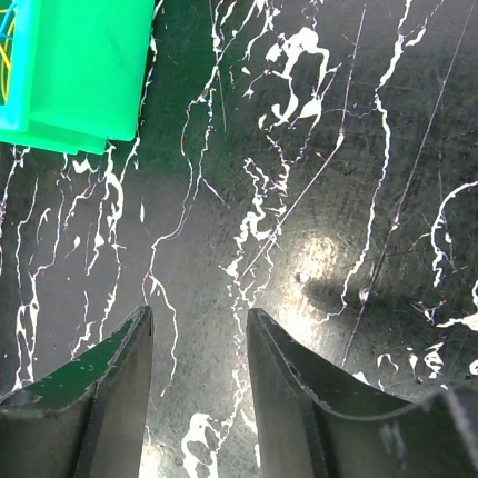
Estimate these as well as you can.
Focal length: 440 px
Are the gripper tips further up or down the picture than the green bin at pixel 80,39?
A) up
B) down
B
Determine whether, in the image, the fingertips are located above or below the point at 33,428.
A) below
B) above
B
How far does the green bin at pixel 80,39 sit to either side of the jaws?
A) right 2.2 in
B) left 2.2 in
B
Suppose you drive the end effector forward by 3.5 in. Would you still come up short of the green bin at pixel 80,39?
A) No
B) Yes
B
